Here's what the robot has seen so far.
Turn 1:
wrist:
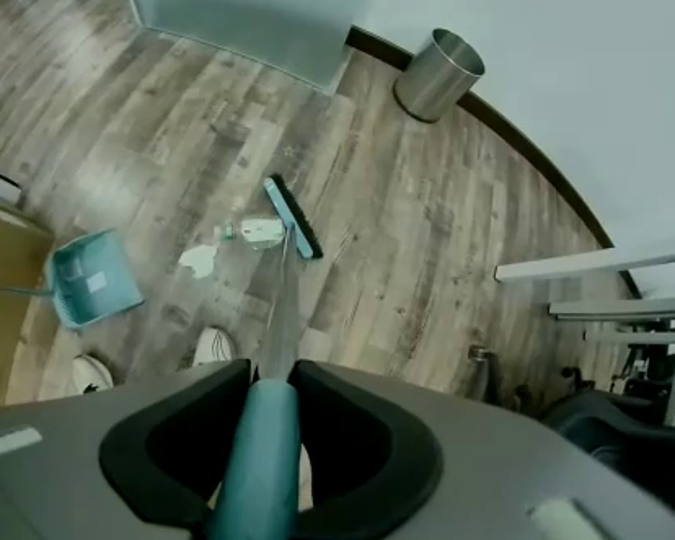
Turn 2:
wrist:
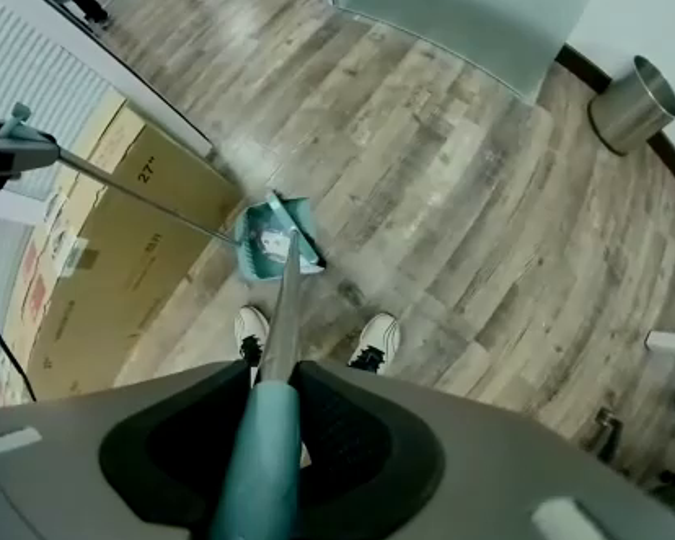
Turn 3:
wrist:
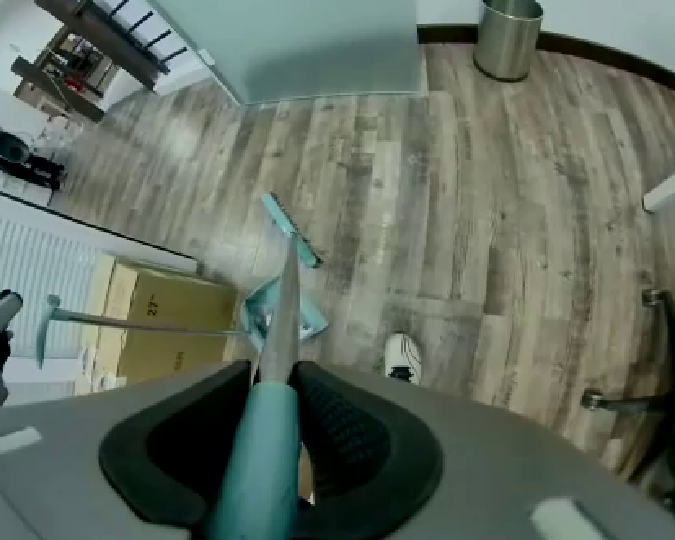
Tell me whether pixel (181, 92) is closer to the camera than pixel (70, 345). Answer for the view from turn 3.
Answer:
No.
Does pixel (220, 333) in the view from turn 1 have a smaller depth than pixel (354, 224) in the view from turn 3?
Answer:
Yes.
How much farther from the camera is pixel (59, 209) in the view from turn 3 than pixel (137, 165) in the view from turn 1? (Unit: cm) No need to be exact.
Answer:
111 centimetres.
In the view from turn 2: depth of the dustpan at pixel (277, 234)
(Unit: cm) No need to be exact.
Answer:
73 centimetres.
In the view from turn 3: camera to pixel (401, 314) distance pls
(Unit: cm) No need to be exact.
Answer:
76 centimetres.
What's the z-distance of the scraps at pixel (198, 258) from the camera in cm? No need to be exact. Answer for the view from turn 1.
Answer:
59 centimetres.
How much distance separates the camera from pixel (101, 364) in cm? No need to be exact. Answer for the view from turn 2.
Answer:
64 centimetres.
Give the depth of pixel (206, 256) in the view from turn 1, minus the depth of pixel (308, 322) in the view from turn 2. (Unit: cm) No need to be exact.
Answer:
-12 centimetres.
